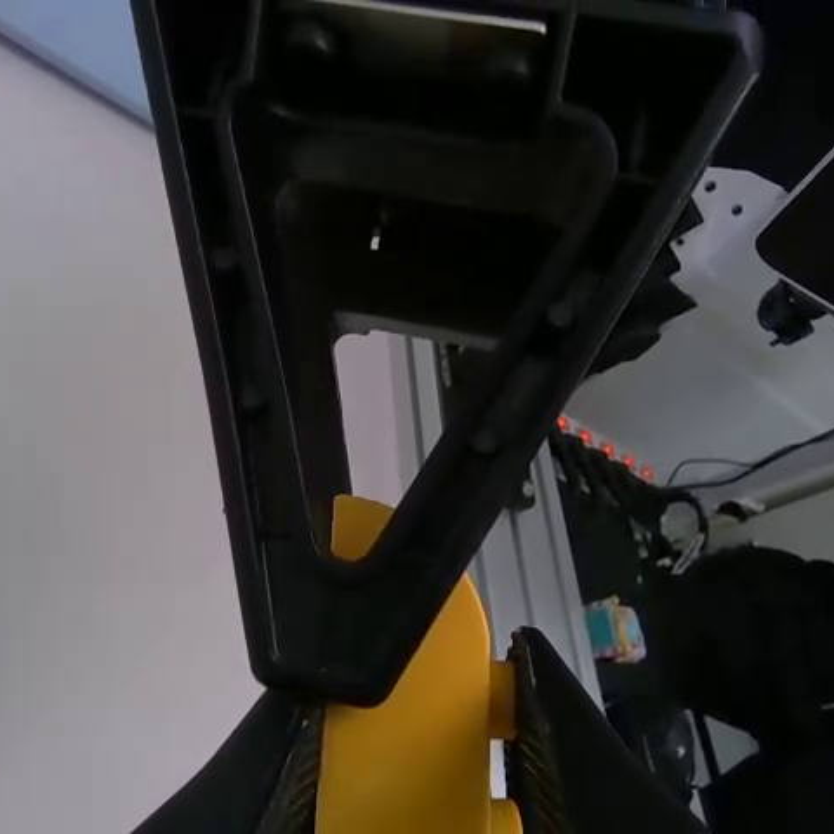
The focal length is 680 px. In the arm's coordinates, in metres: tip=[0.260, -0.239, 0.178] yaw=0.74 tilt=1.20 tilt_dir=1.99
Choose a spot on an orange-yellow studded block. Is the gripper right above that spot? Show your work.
Orange-yellow studded block: at (403, 763)
Spot straight below the gripper: (15, 814)
Offset right in the image: about -0.009 m, ignoring height (the point only appears right of the landing spot because of the viewpoint)
Offset up in the image: about -0.014 m, ignoring height (the point only appears above the landing spot because of the viewpoint)
Image right, in the arm's axes = (cos(yaw), sin(yaw)) = (cos(0.74), sin(0.74)) = (0.738, 0.674)
Image up, in the arm's axes = (-sin(yaw), cos(yaw)) = (-0.674, 0.738)
Move = offset right * image right + offset up * image up = -0.009 * (0.738, 0.674) + (-0.014) * (-0.674, 0.738) = (0.003, -0.016) m
Target = tip + move = (0.260, -0.239) + (0.003, -0.016) = (0.263, -0.255) m
Distance to move = sqrt(0.003^2 + (-0.016)^2) = 0.016 m
Lined up (within 0.02 m)? 0.016 < 0.02, so yes
